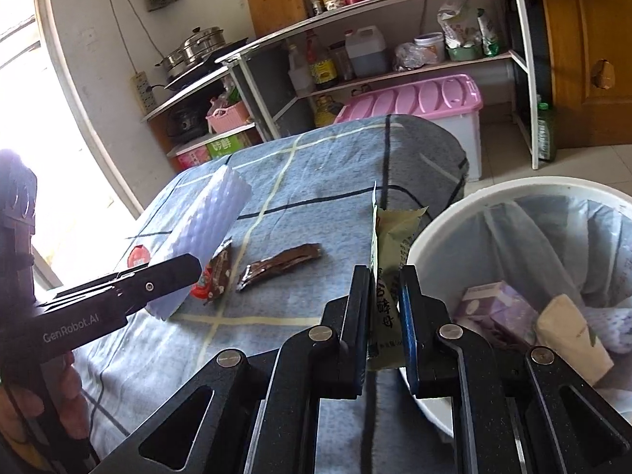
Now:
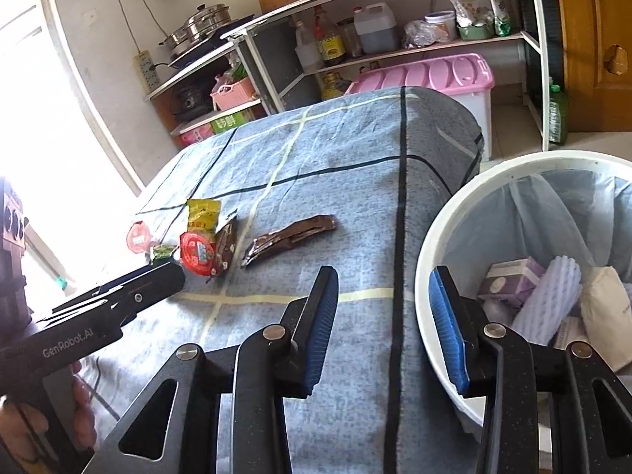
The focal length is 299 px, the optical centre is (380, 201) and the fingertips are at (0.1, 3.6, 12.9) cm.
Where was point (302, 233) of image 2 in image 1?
[291, 261]
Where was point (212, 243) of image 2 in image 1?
[208, 267]
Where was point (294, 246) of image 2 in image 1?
[284, 272]
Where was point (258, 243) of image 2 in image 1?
[251, 269]
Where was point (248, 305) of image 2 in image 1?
[242, 326]
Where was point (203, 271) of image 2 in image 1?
[201, 294]
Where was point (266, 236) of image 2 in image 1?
[258, 263]
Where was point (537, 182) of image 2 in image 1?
[511, 208]
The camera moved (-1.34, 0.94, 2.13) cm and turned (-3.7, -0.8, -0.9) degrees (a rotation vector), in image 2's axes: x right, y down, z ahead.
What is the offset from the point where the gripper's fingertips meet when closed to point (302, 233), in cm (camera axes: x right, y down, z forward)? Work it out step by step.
Match in image 1: (291, 261)
Lens distortion: small
Corrected for the turn = (291, 261) rotated by (3.7, 0.8, 0.9) degrees = (296, 240)
Disparity in y = 240 - 233 = 7 px, too small to triangulate
Depth ≈ 24.0 cm
Right of the camera ≈ -6.5 cm
Down from the camera ≈ 2.6 cm
From the fingertips = (right, down, depth) - fingertips = (-6.5, 2.6, 24.0) - (0.1, 3.6, 12.9) = (-6.6, -1.0, 11.1) cm
If I closed now, would that point be between the fingertips? no
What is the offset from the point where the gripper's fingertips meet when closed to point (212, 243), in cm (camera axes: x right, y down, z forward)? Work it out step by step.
Match in image 1: (208, 267)
Lens distortion: too large to triangulate
Depth ≈ 27.3 cm
Right of the camera ≈ -17.6 cm
Down from the camera ≈ 4.3 cm
From the fingertips = (right, down, depth) - fingertips = (-17.6, 4.3, 27.3) - (0.1, 3.6, 12.9) = (-17.7, 0.7, 14.4) cm
If I closed now, would that point be between the fingertips? no
